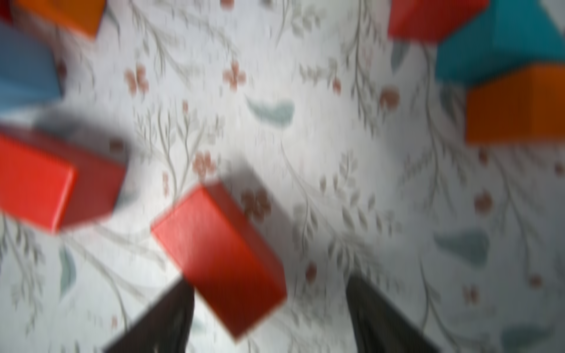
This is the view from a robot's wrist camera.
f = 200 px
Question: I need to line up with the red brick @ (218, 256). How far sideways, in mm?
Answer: It's 23 mm left.

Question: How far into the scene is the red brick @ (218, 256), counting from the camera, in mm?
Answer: The red brick @ (218, 256) sits about 82 mm away.

